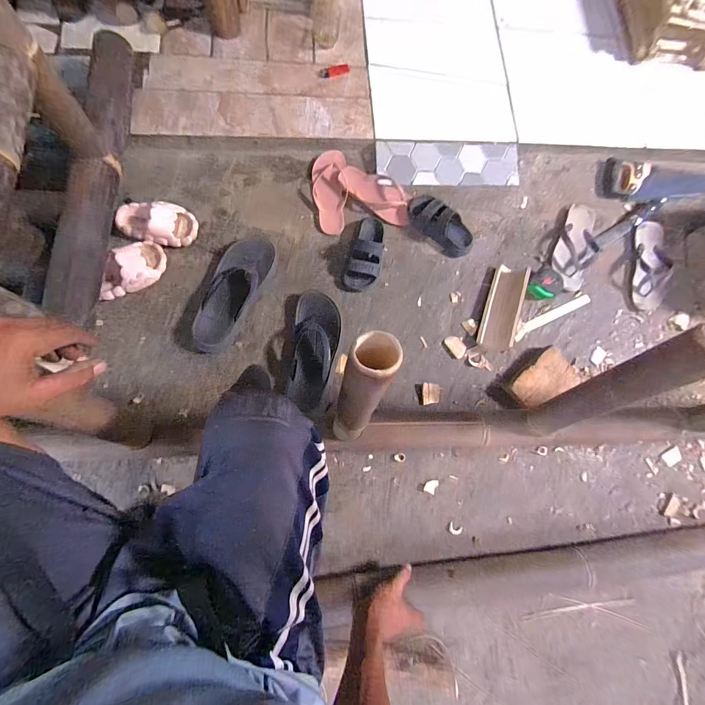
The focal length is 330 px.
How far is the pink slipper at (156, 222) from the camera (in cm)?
78.6
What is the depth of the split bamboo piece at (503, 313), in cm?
85.2
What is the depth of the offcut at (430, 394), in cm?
80.9
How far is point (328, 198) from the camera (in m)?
0.849
